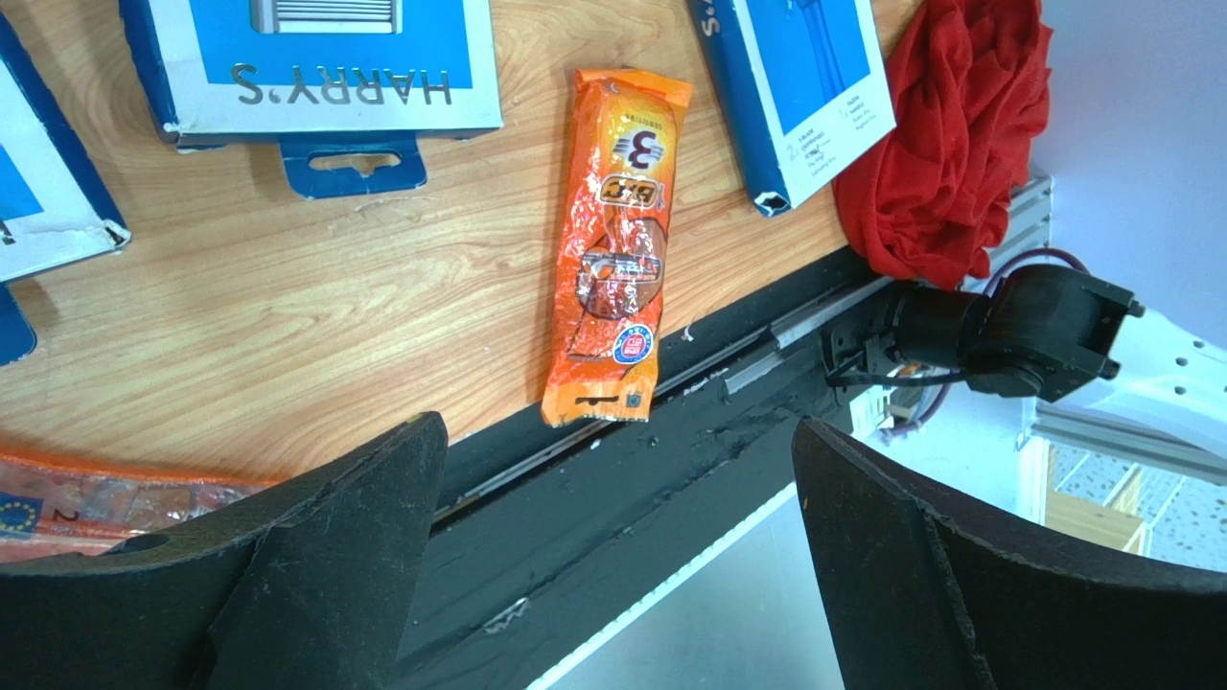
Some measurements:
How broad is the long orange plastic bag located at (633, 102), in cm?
approx. 5.5 centimetres
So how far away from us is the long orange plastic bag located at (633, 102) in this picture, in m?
approx. 0.306 metres
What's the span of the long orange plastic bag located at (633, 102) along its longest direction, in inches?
approx. 7.1 inches
